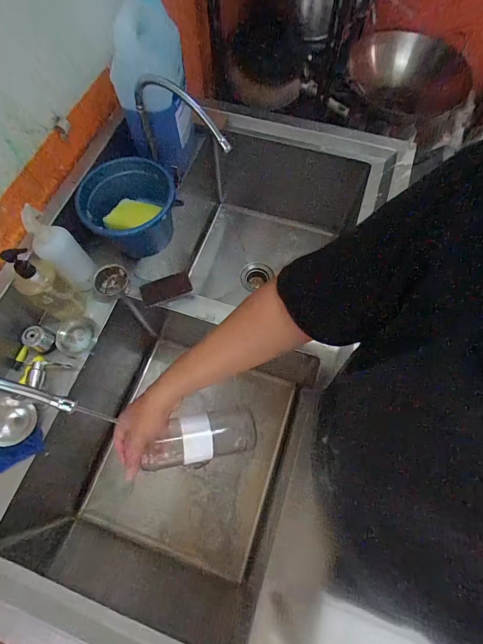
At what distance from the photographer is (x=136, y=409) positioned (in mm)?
488

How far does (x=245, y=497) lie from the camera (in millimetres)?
813

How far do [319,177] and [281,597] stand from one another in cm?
98.6

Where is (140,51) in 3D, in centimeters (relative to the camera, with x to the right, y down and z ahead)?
(-16.7, -44.8, 53.0)

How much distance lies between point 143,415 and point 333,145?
784 mm

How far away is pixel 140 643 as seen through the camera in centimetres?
48.1

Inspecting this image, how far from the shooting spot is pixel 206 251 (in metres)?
1.040

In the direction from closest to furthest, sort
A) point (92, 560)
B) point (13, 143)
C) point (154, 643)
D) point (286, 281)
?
point (286, 281)
point (154, 643)
point (13, 143)
point (92, 560)

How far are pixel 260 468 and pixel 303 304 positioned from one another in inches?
22.41

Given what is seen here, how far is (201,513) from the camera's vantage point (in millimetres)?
807

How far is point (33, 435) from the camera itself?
0.602 metres

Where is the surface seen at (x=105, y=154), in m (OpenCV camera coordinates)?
(-0.287, -0.353, 0.673)

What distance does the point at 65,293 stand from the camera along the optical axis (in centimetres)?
66.2

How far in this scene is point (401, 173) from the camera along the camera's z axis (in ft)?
2.582

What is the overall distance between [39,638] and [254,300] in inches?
23.29

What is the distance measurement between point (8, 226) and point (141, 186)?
0.888 feet

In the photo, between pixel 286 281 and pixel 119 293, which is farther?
pixel 119 293

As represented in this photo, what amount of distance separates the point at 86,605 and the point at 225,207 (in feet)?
3.203

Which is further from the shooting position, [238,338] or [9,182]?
[9,182]

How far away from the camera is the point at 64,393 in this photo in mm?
627

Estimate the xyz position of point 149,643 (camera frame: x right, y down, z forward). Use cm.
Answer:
(-13.9, 48.4, 48.1)

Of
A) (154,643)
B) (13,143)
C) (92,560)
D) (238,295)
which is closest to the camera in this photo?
(154,643)
